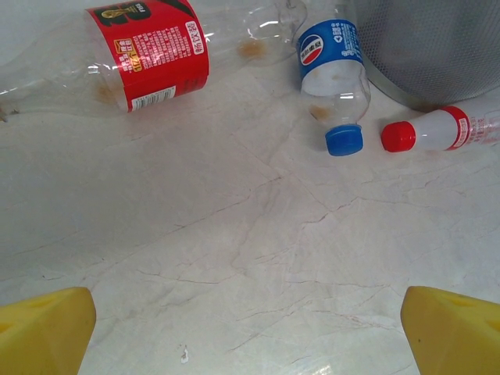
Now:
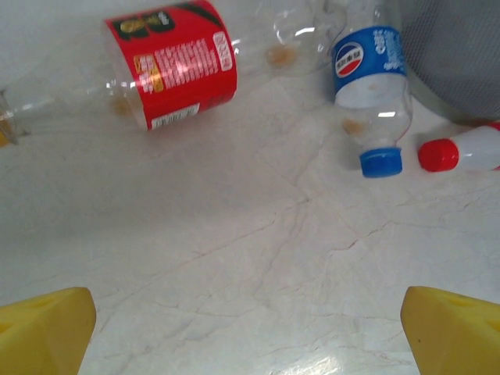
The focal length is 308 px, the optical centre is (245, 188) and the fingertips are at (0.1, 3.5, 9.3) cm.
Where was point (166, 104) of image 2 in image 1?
[145, 84]
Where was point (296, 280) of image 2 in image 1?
[271, 250]
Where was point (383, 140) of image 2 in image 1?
[344, 119]
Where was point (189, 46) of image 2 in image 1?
[164, 32]
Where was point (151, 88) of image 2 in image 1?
[131, 68]
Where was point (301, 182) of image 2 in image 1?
[274, 161]
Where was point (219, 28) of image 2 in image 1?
[190, 17]
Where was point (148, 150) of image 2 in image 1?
[129, 131]
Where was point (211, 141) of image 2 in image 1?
[188, 125]
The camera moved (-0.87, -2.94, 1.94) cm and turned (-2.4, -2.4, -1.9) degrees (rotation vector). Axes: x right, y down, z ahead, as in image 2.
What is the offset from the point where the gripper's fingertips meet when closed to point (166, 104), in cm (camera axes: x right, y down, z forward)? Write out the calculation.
Same point in image 1: (145, 84)
Lens distortion: small
With the camera's turn undone = (145, 84) rotated by (2.4, 2.4, 1.9) degrees = (161, 68)
Disparity in y = 68 − 104 = -36 px
Pixels from centre = 68 − 188 = -120 px
Depth = (focal length × move down − pixels from centre × move ahead) ÷ disparity = (308 × (-2.94) − (-120) × 1.94) ÷ (-36) = (-905.52 − (-232.8)) ÷ (-36) = -672.72 ÷ (-36) = 18.7 cm
Right of the camera = (x − centre x) × depth ÷ focal length = (166 − 245) × 18.7 ÷ 308 = -4.8 cm
Down from the camera = (y − centre y) × depth ÷ focal length = (104 − 188) × 18.7 ÷ 308 = -5.1 cm
From the fingertips = (right, down, depth) − fingertips = (-4.8, -5.1, 18.7) − (0.1, 3.5, 9.3) = (-4.9, -8.6, 9.4) cm
Between the fingers? no
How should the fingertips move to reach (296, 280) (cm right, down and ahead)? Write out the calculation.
Same point in image 1: (271, 250)
Lens distortion: small
With the camera's turn undone = (271, 250) rotated by (2.4, 2.4, 1.9) degrees = (282, 238)
Disparity in y = 238 − 280 = -42 px
Pixels from centre = 238 − 188 = 50 px
Depth = (focal length × move down − pixels from centre × move ahead) ÷ disparity = (308 × (-2.94) − 50 × 1.94) ÷ (-42) = (-905.52 − 97) ÷ (-42) = -1002.52 ÷ (-42) = 23.9 cm
Right of the camera = (x − centre x) × depth ÷ focal length = (296 − 245) × 23.9 ÷ 308 = 4.0 cm
Down from the camera = (y − centre y) × depth ÷ focal length = (280 − 188) × 23.9 ÷ 308 = 7.1 cm
From the fingertips = (right, down, depth) − fingertips = (4.0, 7.1, 23.9) − (0.1, 3.5, 9.3) = (3.9, 3.6, 14.6) cm
Between the fingers? no
